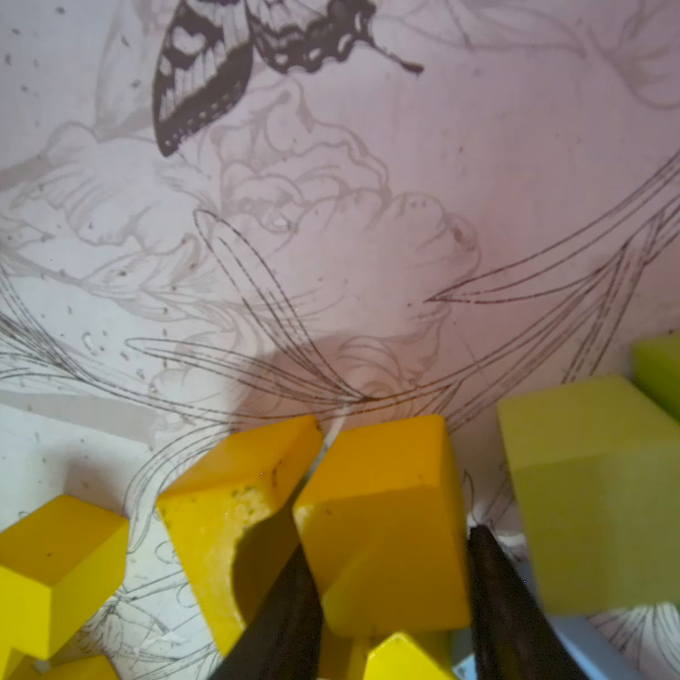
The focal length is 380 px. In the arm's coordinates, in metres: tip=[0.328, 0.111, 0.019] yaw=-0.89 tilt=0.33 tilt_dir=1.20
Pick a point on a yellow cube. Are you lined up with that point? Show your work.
Yellow cube: pixel (380, 515)
Going straight down, the gripper lands at: (397, 551)
Offset right in the image ~ -0.001 m
Offset up in the image ~ 0.021 m
Image right, in the arm's axes = (cos(yaw), sin(yaw)) = (cos(-0.89), sin(-0.89)) = (0.629, -0.777)
Image up, in the arm's axes = (-sin(yaw), cos(yaw)) = (0.777, 0.629)
Move = offset right * image right + offset up * image up = -0.001 * (0.629, -0.777) + 0.021 * (0.777, 0.629) = (0.016, 0.014) m
Goal = tip + move = (0.328, 0.111) + (0.016, 0.014) = (0.344, 0.125) m
Length of the move = sqrt(0.016**2 + 0.014**2) = 0.021 m
Lined up (within 0.02 m)? 0.021 >= 0.02, so no
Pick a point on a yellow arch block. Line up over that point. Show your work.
Yellow arch block: pixel (40, 577)
Going straight down, the gripper lands at: (397, 551)
Offset right in the image ~ -0.093 m
Offset up in the image ~ -0.010 m
Image right, in the arm's axes = (cos(yaw), sin(yaw)) = (cos(-0.89), sin(-0.89)) = (0.629, -0.777)
Image up, in the arm's axes = (-sin(yaw), cos(yaw)) = (0.777, 0.629)
Move = offset right * image right + offset up * image up = -0.093 * (0.629, -0.777) + (-0.010) * (0.777, 0.629) = (-0.066, 0.066) m
Goal = tip + move = (0.328, 0.111) + (-0.066, 0.066) = (0.262, 0.177) m
Length of the move = sqrt((-0.066)**2 + 0.066**2) = 0.093 m
Lined up to begin with (within 0.02 m)? 0.093 >= 0.02, so no
